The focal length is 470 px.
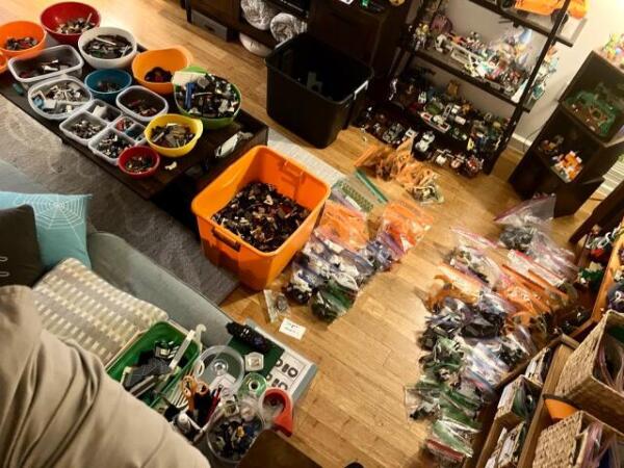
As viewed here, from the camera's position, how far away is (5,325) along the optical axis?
0.72 metres

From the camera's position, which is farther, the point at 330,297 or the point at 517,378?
the point at 330,297

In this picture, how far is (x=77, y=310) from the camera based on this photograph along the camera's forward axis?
1.29 meters

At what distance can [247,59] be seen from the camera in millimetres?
2887

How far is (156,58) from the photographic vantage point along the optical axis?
78.4 inches

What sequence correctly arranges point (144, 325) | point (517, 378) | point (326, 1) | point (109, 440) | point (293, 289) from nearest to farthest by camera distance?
point (109, 440)
point (144, 325)
point (517, 378)
point (293, 289)
point (326, 1)

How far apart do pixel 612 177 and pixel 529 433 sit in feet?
5.96

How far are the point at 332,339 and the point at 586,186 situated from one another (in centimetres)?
149

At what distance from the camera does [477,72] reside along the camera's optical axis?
7.73 ft

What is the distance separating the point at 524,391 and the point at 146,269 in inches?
50.4

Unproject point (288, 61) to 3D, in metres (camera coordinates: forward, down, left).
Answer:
(2.52, -0.92, 0.13)

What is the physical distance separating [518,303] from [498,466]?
2.81 feet

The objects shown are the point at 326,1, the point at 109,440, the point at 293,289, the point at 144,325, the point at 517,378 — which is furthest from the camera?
the point at 326,1

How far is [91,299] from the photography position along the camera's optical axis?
52.1 inches

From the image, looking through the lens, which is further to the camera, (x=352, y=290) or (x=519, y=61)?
(x=519, y=61)

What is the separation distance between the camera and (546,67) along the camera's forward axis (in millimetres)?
2281

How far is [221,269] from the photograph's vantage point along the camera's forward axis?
1.99 metres

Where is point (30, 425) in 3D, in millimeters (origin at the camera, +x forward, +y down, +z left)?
(736, 300, 440)

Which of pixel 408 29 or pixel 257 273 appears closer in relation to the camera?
pixel 257 273

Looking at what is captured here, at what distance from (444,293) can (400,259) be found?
257mm

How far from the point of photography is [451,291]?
6.74 ft

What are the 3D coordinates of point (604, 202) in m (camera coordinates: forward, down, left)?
(2.21, -0.15, -1.37)

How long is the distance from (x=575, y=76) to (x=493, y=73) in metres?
0.37
